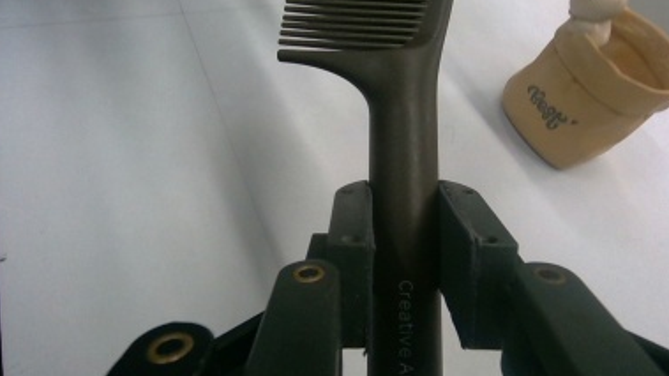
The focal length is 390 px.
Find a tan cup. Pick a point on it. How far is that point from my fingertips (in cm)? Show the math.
Where the fingertips would meet: at (398, 217), depth: about 11.2 cm
Tan cup: at (590, 89), depth: about 21.6 cm
Forward = object depth - fingertip depth = 21.6 - 11.2 = 10.4 cm
Right of the fingertips: about 11.7 cm
Down from the fingertips: about -6.7 cm
Total distance = sqrt(forward^2 + right^2 + down^2) = sqrt(10.4^2 + 11.7^2 + (-6.7)^2) = 17.0 cm
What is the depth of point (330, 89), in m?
0.257
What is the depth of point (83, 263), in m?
0.171
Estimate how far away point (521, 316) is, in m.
0.062
